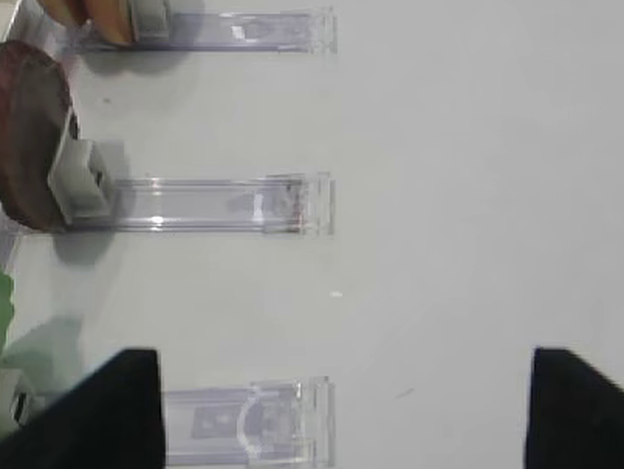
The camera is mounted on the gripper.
From where the picture was taken, point (x=488, y=197) is about 0.414 meters away.
From where the picture was taken, point (x=429, y=440) is about 0.332 meters away.
From where the picture was taken, point (x=37, y=347) is about 0.369 meters away.
